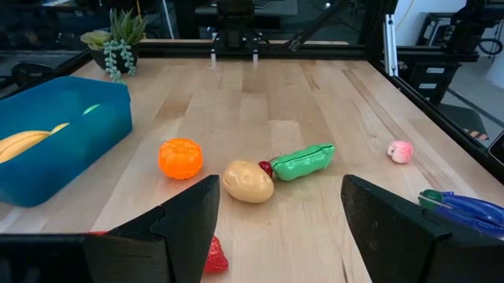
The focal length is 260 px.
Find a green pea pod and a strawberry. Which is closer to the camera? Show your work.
Green pea pod: pixel (298, 164), depth ≈ 29.2 cm
Strawberry: pixel (216, 266), depth ≈ 20.8 cm
Depths: 20.8 < 29.2
Closer: strawberry
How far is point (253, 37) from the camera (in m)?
0.669
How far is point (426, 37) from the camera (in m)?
2.957
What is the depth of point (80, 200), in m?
0.277
